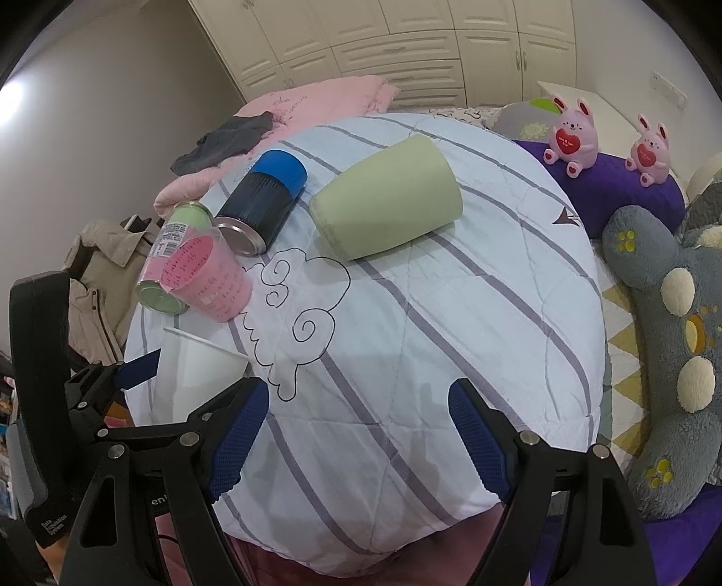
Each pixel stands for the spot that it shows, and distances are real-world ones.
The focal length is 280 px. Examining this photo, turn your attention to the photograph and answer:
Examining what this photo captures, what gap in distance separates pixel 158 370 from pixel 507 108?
1.36m

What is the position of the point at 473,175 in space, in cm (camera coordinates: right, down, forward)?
(11.3, -12.0, 25.0)

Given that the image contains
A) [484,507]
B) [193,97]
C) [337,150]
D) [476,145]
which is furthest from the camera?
[193,97]

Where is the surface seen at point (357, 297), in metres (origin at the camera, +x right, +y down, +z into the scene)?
(-0.003, 0.003, 0.212)

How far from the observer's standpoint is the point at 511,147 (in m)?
0.27

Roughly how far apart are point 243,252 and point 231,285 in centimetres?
6.1

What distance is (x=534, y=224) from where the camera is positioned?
20.1cm

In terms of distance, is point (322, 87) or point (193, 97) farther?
point (193, 97)

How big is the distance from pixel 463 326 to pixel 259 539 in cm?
20.5

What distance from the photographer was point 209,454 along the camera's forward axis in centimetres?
6.2

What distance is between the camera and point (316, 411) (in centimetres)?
17.0

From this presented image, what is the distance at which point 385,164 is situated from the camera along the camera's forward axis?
186 mm

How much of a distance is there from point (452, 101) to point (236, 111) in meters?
2.64

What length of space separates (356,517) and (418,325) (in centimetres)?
13.1

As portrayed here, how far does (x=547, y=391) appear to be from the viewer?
136 millimetres

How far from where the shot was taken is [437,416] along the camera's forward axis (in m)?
0.15

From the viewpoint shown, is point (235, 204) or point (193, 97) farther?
point (193, 97)

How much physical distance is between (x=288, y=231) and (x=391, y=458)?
0.23 m

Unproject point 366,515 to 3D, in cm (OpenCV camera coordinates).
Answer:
(0.4, 12.9, 12.6)

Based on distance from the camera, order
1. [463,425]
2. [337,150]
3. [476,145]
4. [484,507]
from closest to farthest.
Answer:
[463,425]
[484,507]
[476,145]
[337,150]

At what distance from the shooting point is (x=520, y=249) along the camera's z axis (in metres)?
0.19

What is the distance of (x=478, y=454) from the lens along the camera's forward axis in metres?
0.08

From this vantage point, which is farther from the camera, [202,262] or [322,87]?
[322,87]
